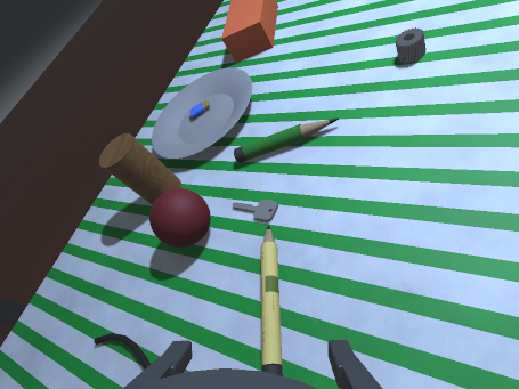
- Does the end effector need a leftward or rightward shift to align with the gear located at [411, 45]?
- Going by the photo, right.
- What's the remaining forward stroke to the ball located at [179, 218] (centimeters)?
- The ball located at [179, 218] is 15 cm ahead.
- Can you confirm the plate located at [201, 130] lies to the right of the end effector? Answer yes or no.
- No
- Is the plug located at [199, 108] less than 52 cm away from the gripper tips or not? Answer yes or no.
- Yes
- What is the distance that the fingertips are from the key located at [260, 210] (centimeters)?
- My estimate: 18 cm.
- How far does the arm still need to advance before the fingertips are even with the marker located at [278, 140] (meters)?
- Still 0.20 m.
